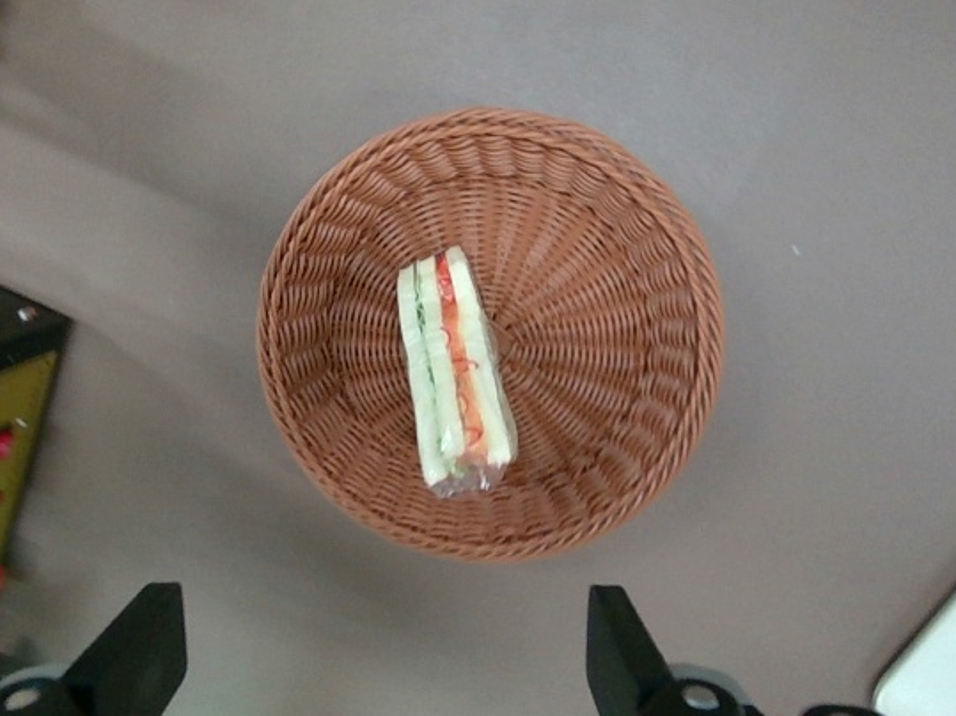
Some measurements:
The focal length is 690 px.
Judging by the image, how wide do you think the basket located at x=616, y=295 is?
29.2cm
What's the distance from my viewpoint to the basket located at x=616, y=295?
45.9cm
